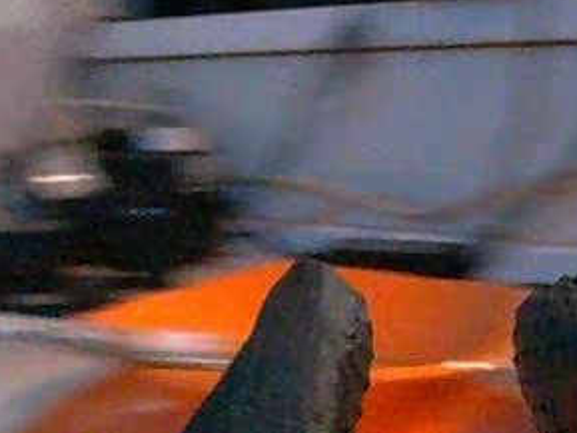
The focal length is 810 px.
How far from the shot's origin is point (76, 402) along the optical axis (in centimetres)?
35.8

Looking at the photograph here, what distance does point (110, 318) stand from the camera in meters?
0.356

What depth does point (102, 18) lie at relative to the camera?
86.7 cm

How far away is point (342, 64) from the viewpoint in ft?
2.294

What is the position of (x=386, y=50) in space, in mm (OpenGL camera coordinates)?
(83, 138, -668)

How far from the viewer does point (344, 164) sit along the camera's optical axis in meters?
0.713

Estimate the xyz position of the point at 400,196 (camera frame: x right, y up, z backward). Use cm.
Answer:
(9.7, 1.7, -68.1)

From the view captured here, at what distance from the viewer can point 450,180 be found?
0.650 metres

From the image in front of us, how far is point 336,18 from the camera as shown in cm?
68.0

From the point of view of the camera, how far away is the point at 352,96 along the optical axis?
27.50 inches

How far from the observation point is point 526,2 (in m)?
0.580

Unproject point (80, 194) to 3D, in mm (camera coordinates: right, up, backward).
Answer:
(-179, 18, -726)
